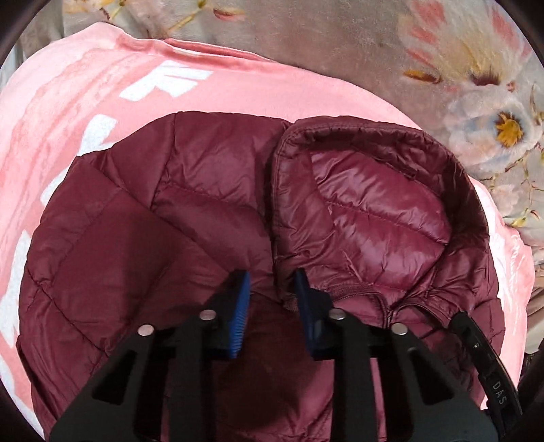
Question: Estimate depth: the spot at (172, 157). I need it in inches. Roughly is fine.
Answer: 5 inches

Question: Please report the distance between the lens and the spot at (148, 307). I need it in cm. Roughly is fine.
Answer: 9 centimeters

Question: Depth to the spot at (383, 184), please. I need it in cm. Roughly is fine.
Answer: 16 centimeters

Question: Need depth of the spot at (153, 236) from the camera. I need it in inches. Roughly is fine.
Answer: 4 inches

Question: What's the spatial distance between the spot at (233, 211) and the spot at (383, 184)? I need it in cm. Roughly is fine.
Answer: 13 centimeters

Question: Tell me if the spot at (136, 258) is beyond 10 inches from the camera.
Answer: no

